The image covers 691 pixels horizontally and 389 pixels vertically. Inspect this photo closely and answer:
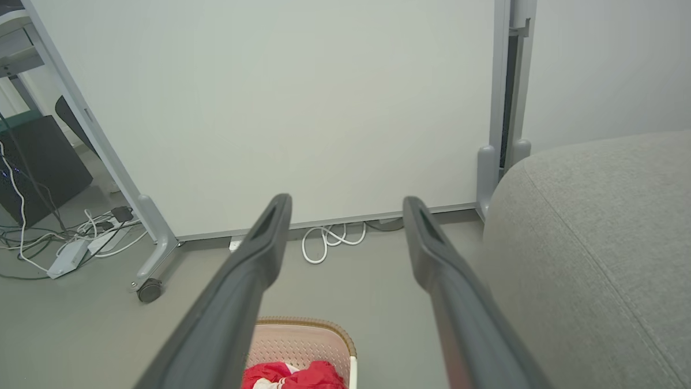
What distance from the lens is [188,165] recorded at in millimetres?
742

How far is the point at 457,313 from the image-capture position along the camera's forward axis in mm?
64

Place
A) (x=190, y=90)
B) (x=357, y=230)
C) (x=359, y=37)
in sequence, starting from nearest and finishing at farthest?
(x=359, y=37), (x=190, y=90), (x=357, y=230)

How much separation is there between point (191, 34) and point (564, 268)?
734 millimetres

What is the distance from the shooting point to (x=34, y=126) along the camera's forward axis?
4.648ft

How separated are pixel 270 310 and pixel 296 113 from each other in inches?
18.41

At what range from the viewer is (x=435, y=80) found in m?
0.586

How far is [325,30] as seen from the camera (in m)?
0.551

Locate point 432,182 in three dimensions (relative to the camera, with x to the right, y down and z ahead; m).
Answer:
(0.222, -0.031, 0.720)

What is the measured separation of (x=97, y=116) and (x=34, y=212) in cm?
120.3

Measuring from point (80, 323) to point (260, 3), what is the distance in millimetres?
948

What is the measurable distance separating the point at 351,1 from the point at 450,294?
599 millimetres

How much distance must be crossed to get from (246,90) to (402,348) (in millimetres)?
630

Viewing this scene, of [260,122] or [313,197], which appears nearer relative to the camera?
[260,122]

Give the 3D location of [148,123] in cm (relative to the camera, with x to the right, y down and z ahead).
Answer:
(-48.5, -17.5, 68.6)

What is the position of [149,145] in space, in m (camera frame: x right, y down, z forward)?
(-0.505, -0.127, 0.719)

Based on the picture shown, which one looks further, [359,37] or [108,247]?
[108,247]

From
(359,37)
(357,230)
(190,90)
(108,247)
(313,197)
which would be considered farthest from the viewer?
(108,247)

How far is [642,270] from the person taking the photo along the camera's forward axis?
21.1 centimetres

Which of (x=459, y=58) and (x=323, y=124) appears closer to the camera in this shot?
(x=459, y=58)

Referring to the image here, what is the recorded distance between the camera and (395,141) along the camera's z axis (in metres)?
0.666

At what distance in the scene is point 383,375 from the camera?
0.511m

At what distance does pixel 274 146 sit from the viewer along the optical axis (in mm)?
696
